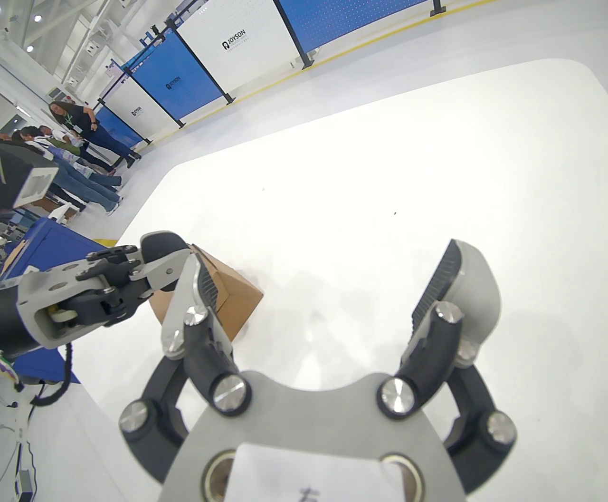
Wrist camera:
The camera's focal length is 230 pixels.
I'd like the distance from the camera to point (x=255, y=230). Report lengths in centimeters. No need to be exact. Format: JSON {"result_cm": 37}
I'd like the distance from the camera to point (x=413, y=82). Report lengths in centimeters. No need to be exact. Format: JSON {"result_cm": 165}
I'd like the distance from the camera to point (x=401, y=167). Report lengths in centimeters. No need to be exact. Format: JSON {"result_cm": 30}
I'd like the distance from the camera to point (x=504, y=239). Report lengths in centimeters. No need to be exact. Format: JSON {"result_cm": 20}
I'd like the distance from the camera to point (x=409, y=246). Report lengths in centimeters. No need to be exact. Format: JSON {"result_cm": 24}
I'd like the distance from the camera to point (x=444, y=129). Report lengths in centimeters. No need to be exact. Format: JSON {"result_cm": 30}
